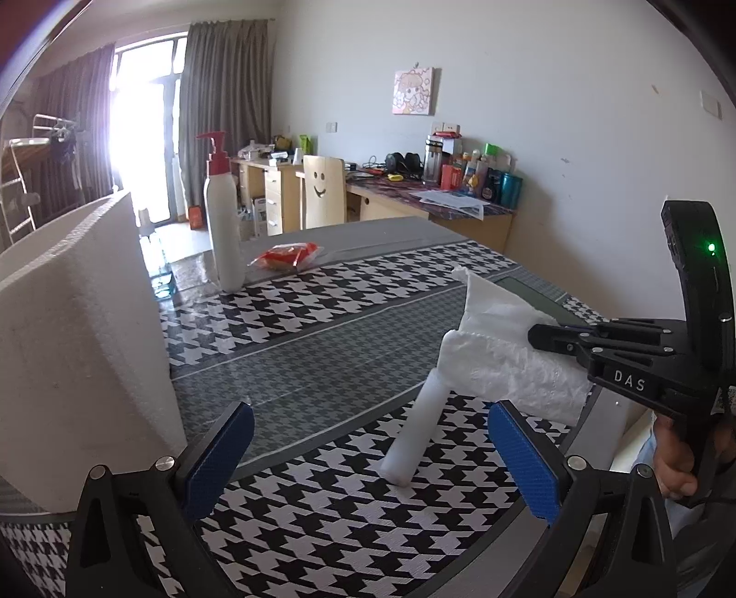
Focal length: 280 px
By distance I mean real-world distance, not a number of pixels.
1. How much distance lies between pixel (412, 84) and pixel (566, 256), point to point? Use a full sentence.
The segment joining pixel (412, 84) and pixel (566, 256) has a length of 47.8 in.
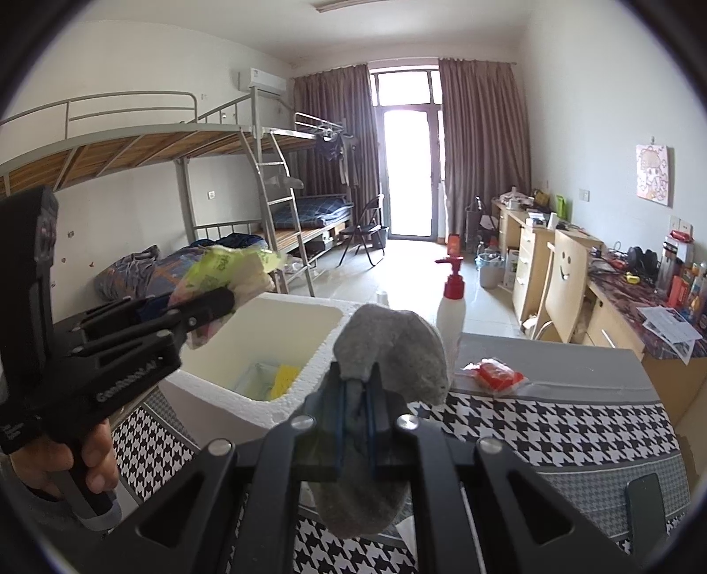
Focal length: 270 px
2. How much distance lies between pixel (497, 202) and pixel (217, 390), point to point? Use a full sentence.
The segment joining pixel (497, 202) and pixel (217, 390) has a length of 131.0 in.
